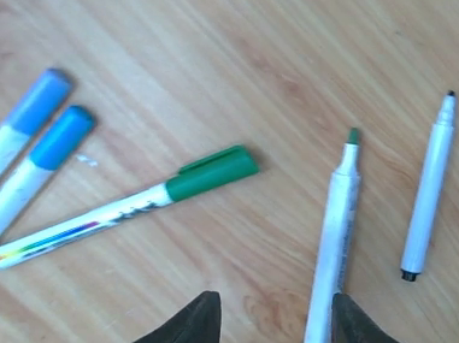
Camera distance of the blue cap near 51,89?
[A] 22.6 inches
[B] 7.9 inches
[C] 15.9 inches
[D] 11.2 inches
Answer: [B]
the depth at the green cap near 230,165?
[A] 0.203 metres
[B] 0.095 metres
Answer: [A]
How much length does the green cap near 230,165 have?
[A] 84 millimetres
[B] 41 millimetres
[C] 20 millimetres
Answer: [B]
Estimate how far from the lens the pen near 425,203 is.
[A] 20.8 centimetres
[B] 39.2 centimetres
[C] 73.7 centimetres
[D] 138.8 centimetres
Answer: [A]
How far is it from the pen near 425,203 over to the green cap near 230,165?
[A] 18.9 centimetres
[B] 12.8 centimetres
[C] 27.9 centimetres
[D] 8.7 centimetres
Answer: [D]
